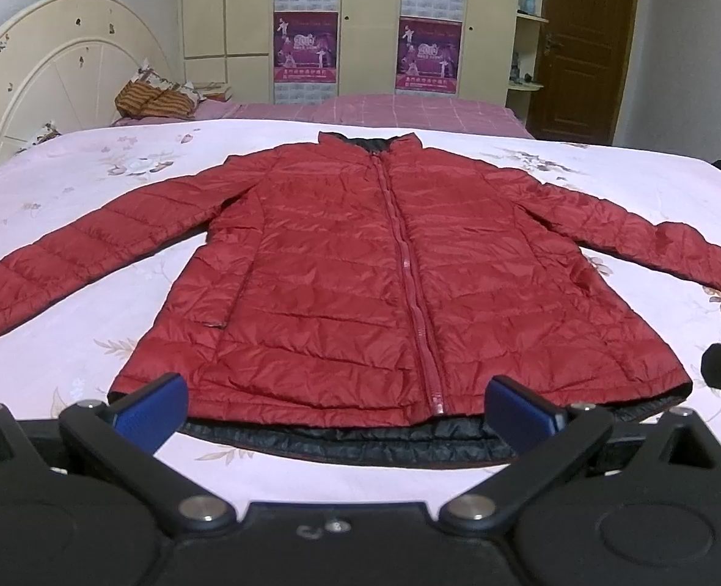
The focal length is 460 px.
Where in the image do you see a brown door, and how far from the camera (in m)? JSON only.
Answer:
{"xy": [588, 33], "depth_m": 2.531}

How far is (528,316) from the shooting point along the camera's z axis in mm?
424

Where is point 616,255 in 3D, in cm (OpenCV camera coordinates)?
(35.9, -4.8, 56.4)

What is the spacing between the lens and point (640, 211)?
0.643m

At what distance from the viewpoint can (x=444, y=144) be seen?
2.696 ft

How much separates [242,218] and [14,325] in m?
0.292

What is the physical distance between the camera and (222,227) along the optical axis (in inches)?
20.07

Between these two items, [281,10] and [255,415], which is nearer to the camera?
[255,415]

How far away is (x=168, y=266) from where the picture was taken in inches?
17.29

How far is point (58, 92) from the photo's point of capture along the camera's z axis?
1141mm

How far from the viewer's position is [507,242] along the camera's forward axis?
1.790 feet

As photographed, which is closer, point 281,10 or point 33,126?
point 33,126

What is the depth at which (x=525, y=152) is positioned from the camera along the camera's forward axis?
2.676ft

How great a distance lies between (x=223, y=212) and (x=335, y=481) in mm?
377

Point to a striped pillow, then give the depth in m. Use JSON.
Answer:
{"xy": [154, 100], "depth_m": 1.683}

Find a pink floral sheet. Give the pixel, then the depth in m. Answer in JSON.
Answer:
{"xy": [44, 198], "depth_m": 0.523}

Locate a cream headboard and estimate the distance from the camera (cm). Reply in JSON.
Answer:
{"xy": [44, 69], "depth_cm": 103.3}

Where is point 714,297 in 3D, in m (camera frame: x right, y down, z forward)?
(0.490, 0.014, 0.489)

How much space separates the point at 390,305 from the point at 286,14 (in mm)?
2388

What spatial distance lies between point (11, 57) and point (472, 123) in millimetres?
1789

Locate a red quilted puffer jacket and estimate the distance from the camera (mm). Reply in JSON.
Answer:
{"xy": [350, 277], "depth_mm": 454}

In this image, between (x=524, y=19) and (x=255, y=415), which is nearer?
(x=255, y=415)
